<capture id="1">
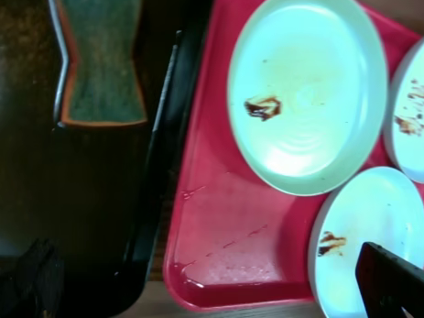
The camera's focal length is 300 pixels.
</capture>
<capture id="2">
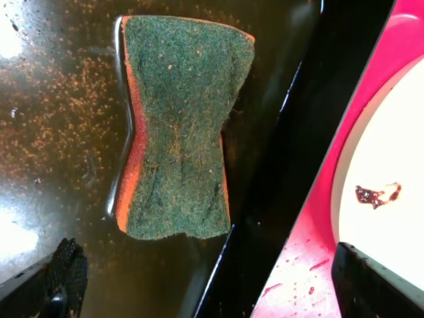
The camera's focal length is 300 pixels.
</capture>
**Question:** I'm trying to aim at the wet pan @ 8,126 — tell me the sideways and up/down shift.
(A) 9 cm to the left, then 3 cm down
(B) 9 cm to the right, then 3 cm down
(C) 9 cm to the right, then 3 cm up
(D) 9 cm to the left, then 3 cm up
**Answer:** (D)

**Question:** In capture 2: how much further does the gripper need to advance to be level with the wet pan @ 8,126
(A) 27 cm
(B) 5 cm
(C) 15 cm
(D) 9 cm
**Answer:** (B)

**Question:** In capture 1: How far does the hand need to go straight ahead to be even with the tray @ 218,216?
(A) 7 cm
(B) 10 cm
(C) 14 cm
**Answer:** (C)

